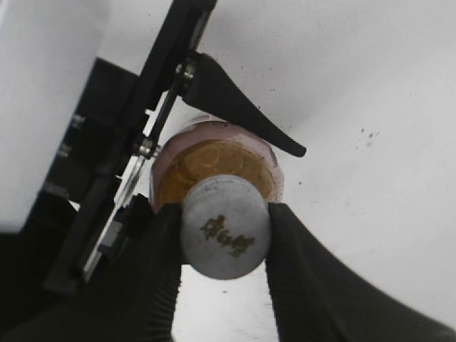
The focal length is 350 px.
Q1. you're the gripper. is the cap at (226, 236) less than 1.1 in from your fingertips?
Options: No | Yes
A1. Yes

